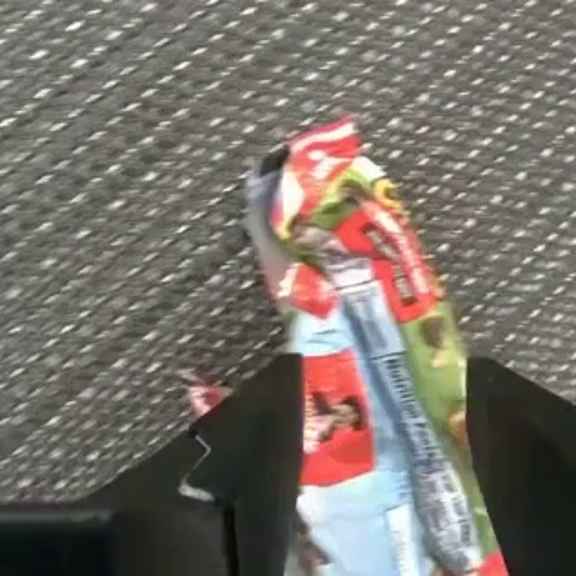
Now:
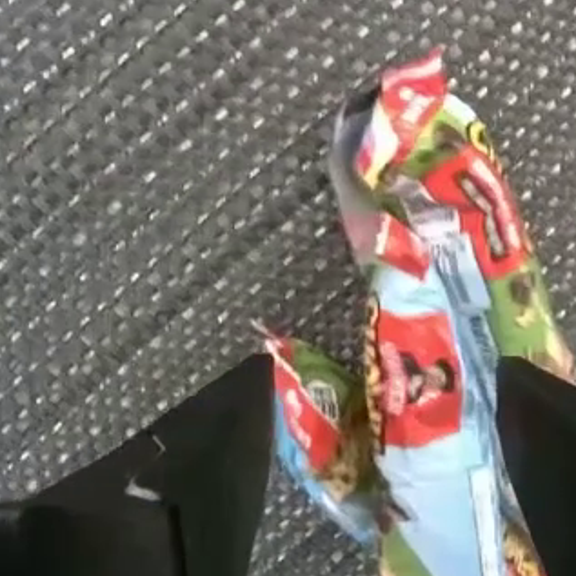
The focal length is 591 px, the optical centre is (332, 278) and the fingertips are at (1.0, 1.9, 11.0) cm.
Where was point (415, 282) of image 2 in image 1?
[319, 323]
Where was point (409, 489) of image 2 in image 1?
[328, 529]
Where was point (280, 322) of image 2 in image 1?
[210, 371]
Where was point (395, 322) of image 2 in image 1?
[306, 363]
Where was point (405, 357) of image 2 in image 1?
[316, 396]
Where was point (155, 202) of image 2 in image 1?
[85, 258]
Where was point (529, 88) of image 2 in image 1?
[438, 150]
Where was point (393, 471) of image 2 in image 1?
[311, 511]
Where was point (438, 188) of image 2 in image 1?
[348, 238]
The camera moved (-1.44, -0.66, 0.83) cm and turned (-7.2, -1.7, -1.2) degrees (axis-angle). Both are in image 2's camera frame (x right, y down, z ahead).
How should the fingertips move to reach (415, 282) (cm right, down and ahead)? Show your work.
Same point in image 1: (319, 323)
Lens distortion: small
With the camera's turn undone = (319, 323) rotated by (7.2, 1.7, 1.2) degrees = (336, 249)
Disparity in x = 336 - 415 = -79 px
Pixels from centre = 336 - 332 = 4 px
Depth = (focal length * move right - pixels from centre * move ahead) / disparity = (591 * (-1.44) - 4 * 0.83) / (-79) = (-851.04 - 3.32) / (-79) = -854.36 / (-79) = 10.8 cm
Right of the camera = (x - centre x) * depth / focal length = (415 - 332) * 10.8 / 591 = 1.5 cm
Down from the camera = (y - centre y) * depth / focal length = (282 - 278) * 10.8 / 591 = 0.1 cm
Offset = (right, down, depth) - fingertips = (1.5, 0.1, 10.8) - (1.0, 1.9, 11.0) = (0.5, -1.8, -0.2) cm
Between the fingers? maybe
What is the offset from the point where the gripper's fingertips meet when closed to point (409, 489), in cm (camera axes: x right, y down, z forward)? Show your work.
Same point in image 1: (328, 529)
Lens distortion: small
With the camera's turn undone = (328, 529) rotated by (7.2, 1.7, 1.2) degrees = (341, 445)
Disparity in x = 341 - 409 = -68 px
Pixels from centre = 341 - 332 = 9 px
Depth = (focal length * move right - pixels from centre * move ahead) / disparity = (591 * (-1.44) - 9 * 0.83) / (-68) = (-851.04 - 7.47) / (-68) = -858.51 / (-68) = 12.6 cm
Right of the camera = (x - centre x) * depth / focal length = (409 - 332) * 12.6 / 591 = 1.6 cm
Down from the camera = (y - centre y) * depth / focal length = (489 - 278) * 12.6 / 591 = 4.5 cm
Offset = (right, down, depth) - fingertips = (1.6, 4.5, 12.6) - (1.0, 1.9, 11.0) = (0.6, 2.6, 1.6) cm
Between the fingers? no
